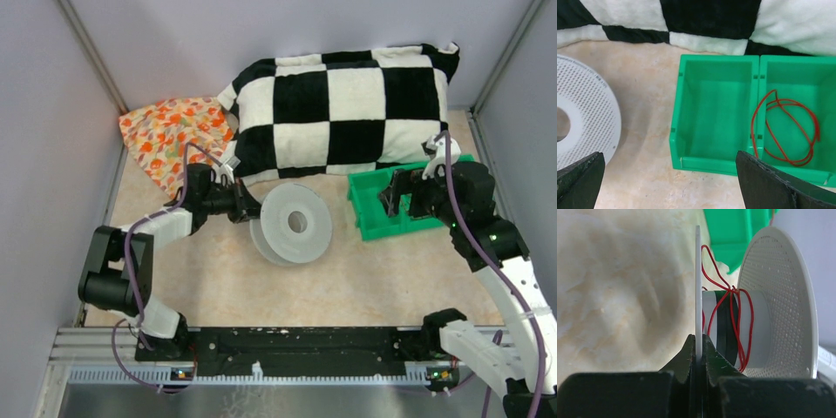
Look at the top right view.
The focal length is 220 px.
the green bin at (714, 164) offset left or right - 6.5 centimetres right
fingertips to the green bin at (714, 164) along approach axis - 9.4 centimetres
